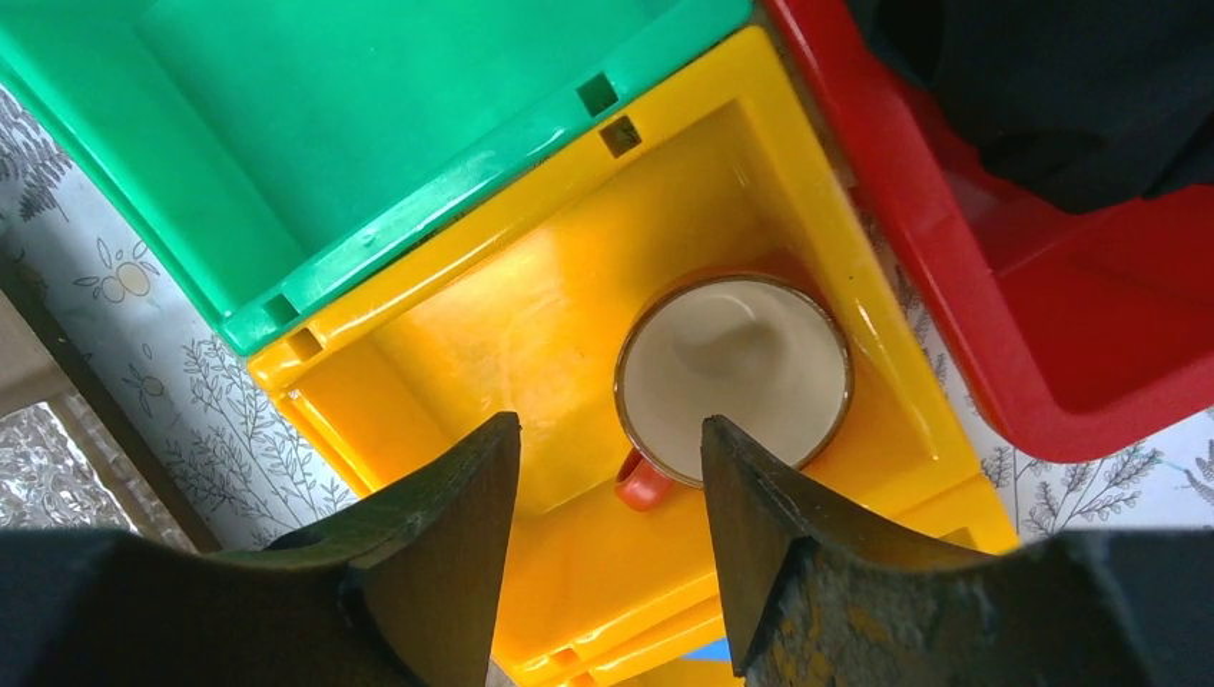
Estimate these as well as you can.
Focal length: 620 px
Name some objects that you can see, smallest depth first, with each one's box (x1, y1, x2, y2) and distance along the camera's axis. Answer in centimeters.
black cloth: [846, 0, 1214, 213], 13.9 cm
red plastic bin: [764, 0, 1214, 462], 16.5 cm
red mug: [614, 273, 853, 511], 16.5 cm
green plastic bin: [0, 0, 752, 355], 20.8 cm
yellow plastic bin: [251, 27, 978, 687], 22.1 cm

